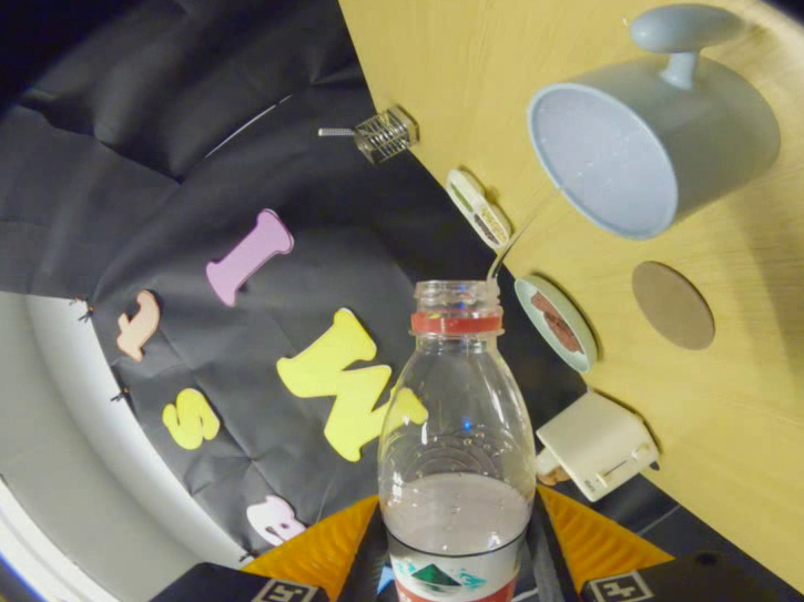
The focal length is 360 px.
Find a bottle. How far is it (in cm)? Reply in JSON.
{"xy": [455, 456], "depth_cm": 10.5}
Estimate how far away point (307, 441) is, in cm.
94.6
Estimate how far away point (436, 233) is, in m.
0.809
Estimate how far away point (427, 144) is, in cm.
59.4
